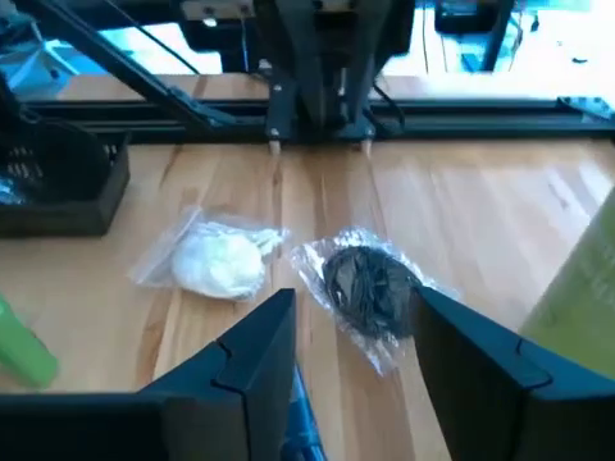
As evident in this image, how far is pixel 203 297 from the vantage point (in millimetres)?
342

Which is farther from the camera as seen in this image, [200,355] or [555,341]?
[555,341]

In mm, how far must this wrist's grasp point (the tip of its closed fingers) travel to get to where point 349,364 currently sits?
207

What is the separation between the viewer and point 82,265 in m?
0.364

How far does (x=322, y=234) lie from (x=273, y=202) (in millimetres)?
66

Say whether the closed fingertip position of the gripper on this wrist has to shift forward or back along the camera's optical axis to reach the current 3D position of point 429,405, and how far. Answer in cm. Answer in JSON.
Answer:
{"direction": "forward", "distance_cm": 17.0}

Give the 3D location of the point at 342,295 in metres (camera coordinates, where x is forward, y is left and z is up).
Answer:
(0.335, -0.029, -0.052)

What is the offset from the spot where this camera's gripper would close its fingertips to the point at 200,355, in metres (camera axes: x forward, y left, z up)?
(-0.040, 0.032, -0.002)

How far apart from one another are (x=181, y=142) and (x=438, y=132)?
1.010ft

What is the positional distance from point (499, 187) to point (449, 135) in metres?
0.098

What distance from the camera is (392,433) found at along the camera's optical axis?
0.266 m

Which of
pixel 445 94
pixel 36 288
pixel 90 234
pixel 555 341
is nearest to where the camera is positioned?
pixel 555 341

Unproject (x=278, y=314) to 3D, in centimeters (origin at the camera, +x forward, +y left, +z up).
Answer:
(8.6, 0.6, -1.7)

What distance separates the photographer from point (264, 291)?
13.60 inches

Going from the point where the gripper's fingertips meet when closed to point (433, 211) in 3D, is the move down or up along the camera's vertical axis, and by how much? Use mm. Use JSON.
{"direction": "up", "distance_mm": 37}

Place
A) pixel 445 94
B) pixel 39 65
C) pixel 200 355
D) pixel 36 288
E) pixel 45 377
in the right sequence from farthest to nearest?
1. pixel 39 65
2. pixel 445 94
3. pixel 36 288
4. pixel 45 377
5. pixel 200 355

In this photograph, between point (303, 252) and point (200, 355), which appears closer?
point (200, 355)

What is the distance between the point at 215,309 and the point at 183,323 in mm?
26

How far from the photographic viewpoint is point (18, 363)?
0.878 feet

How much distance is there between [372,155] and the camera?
481 mm

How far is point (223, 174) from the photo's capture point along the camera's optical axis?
45.4cm

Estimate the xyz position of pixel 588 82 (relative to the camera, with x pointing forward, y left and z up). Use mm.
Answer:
(584, -408, 215)

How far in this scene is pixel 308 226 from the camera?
399 millimetres

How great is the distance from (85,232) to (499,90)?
1.783 feet

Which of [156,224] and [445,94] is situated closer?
[156,224]

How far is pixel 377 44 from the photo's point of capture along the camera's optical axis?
0.730ft

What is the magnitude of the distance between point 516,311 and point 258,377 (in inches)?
12.74
